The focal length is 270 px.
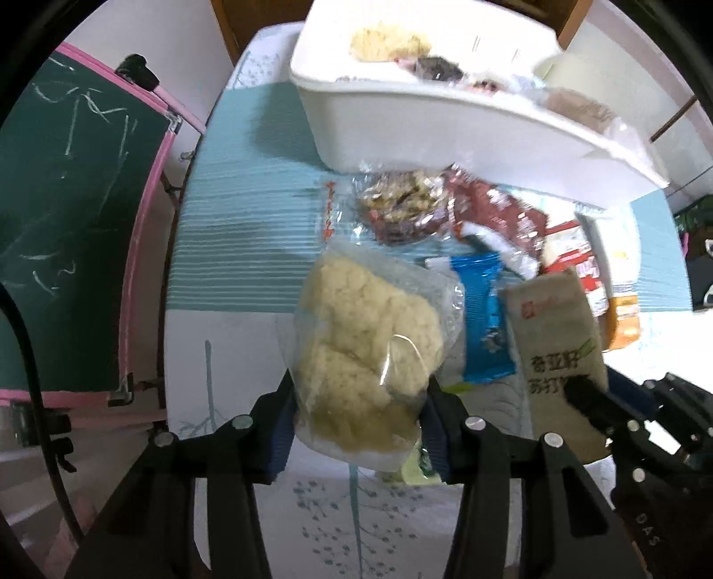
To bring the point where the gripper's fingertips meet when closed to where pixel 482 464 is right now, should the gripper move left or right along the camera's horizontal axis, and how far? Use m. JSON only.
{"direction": "right", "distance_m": 0.034}

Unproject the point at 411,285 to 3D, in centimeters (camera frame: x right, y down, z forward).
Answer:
(2.0, -0.6, 9.7)

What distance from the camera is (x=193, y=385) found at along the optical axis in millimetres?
153

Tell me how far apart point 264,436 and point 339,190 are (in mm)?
156

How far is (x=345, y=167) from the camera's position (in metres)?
0.16

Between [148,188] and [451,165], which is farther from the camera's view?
[148,188]

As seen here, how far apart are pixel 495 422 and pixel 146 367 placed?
918 mm

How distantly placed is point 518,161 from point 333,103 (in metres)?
0.12

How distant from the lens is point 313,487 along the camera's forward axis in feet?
0.47

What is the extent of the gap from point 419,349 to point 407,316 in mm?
13

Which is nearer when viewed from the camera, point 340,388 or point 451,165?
point 340,388

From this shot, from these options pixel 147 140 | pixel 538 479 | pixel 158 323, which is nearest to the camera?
pixel 538 479

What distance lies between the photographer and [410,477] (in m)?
0.13

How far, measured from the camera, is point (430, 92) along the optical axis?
0.09 m

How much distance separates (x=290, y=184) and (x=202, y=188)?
0.07 metres

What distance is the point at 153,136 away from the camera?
309mm

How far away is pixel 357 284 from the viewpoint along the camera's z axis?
9.5 centimetres

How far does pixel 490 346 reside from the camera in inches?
5.53

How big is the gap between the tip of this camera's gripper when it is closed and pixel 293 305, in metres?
0.06

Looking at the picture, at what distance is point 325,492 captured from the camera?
143 mm

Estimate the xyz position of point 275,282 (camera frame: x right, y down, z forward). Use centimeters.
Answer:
(-4.9, -1.2, 16.5)

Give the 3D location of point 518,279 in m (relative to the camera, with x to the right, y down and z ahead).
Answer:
(0.113, -0.016, 0.164)

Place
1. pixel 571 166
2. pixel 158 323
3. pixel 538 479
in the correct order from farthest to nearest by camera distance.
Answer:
pixel 158 323, pixel 571 166, pixel 538 479

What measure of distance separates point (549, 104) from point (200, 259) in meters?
0.34

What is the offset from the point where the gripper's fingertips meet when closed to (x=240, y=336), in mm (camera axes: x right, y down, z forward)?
(-71, -13, 29)

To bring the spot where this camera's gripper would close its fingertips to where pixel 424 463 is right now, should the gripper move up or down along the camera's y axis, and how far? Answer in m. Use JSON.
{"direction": "down", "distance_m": 0.056}

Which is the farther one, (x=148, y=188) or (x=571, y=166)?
(x=148, y=188)
